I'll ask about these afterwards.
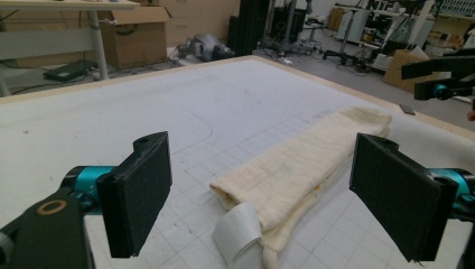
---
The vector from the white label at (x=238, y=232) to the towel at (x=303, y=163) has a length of 12 centimeters.
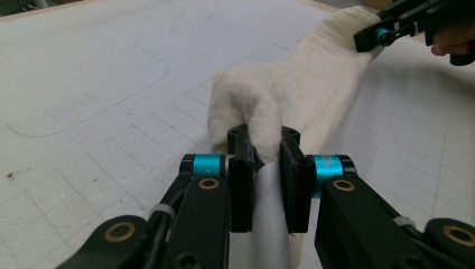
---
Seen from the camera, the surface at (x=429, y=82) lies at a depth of 30 centimeters.
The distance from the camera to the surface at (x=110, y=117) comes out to 20 centimeters.
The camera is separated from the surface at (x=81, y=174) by 16 centimeters.
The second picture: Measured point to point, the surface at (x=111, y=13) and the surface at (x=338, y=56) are 31 centimeters apart.
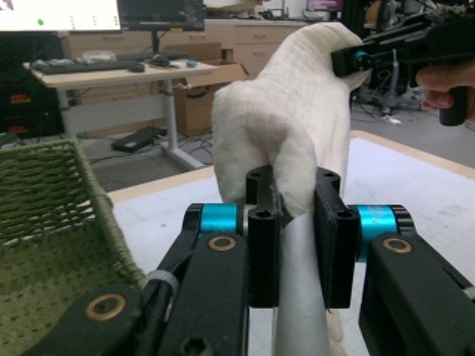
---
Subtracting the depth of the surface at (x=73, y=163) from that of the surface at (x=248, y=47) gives 241 centimeters.
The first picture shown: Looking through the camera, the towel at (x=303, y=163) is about 26 centimeters away.
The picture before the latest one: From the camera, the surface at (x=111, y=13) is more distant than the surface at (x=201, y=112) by 13 centimeters.
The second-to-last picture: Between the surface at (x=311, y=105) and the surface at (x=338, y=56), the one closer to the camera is the surface at (x=311, y=105).
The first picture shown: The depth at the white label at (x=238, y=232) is 18 centimeters.
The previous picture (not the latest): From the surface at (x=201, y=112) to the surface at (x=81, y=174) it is 10 centimeters.
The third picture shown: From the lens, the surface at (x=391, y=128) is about 276 centimeters away.
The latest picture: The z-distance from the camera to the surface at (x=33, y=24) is 143 centimeters.
